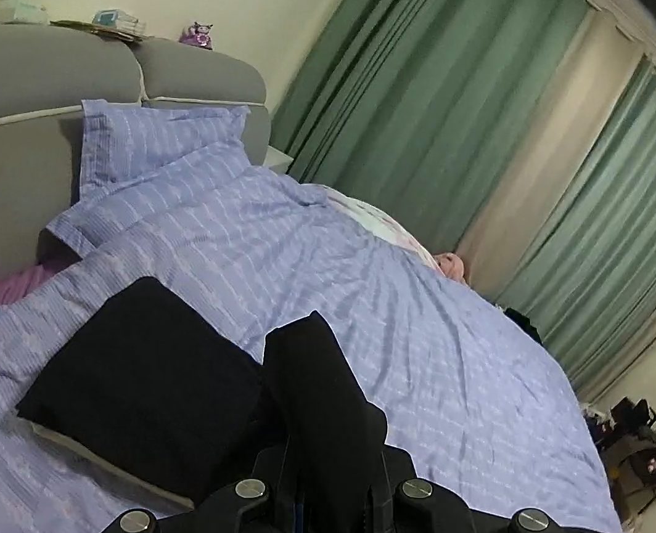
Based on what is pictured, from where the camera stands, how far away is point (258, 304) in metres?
0.633

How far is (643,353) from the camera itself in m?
2.103

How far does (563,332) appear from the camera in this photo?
7.292 feet

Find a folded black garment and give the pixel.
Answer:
[140,387]

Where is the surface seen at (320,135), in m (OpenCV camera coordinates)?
(-0.048, -0.801, 2.208)

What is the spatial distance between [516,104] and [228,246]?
6.487ft

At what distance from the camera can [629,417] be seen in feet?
6.255

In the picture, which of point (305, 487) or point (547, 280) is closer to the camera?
point (305, 487)

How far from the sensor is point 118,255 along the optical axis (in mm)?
521

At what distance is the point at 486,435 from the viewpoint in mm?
691

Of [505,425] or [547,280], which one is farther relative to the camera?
[547,280]

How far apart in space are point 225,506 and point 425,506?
0.143 ft

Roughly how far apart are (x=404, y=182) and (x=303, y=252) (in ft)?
4.921

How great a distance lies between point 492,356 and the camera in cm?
105.8

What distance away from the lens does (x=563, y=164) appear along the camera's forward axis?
1864mm

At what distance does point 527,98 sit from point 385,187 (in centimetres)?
104.1

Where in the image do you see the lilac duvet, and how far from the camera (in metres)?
[399, 345], 0.795 metres

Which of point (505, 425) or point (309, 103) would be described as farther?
point (309, 103)

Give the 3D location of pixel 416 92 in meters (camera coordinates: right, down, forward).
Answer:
(0.501, -1.024, 1.999)
